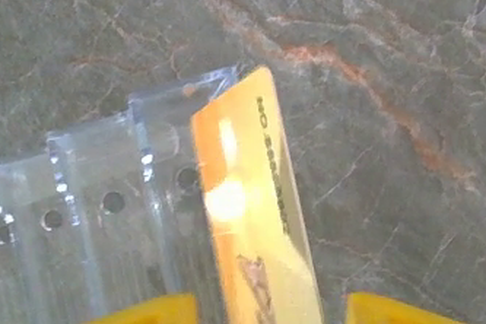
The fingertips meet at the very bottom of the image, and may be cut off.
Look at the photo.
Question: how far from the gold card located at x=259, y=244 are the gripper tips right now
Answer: 0.9 inches

